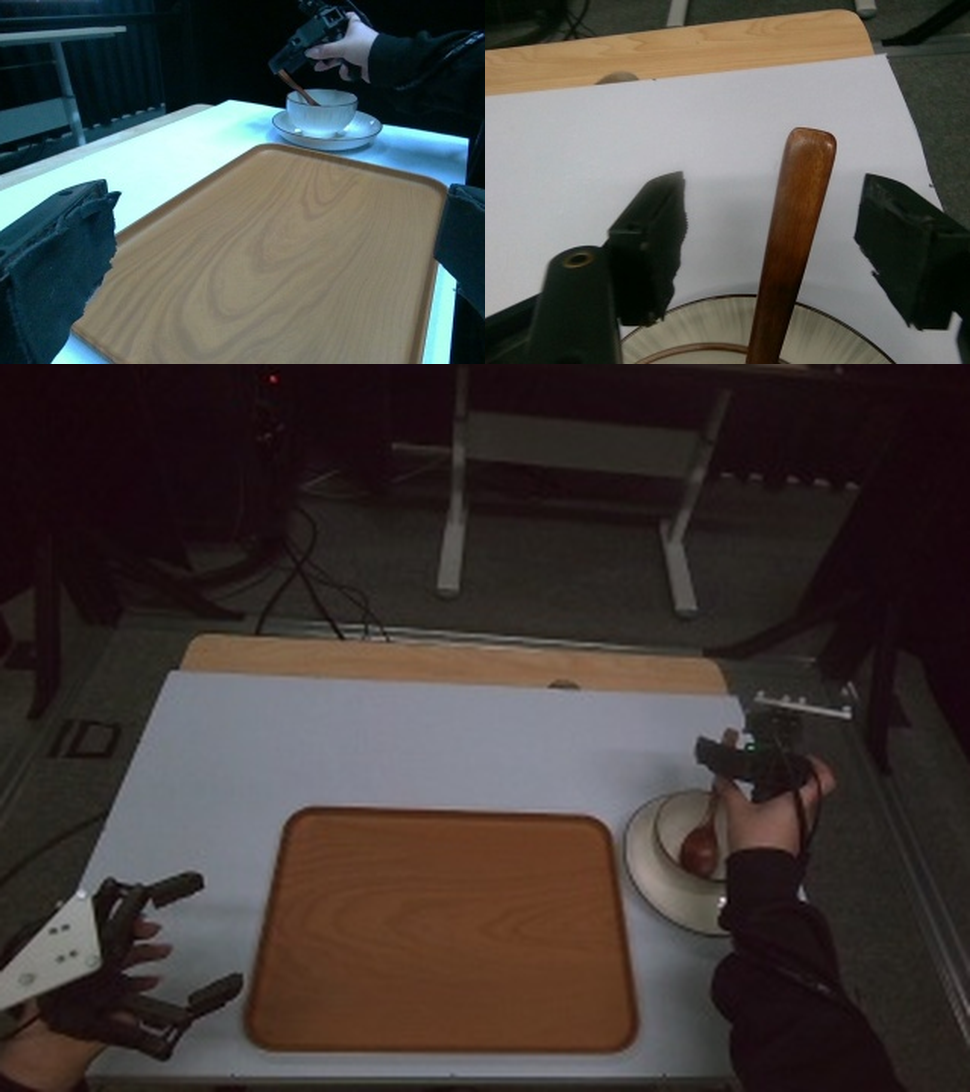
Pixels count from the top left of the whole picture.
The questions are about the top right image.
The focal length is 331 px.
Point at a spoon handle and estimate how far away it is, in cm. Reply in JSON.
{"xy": [793, 241], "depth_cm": 8.7}
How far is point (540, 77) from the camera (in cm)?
34.7
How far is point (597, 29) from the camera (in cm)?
142.3
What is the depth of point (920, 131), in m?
0.995
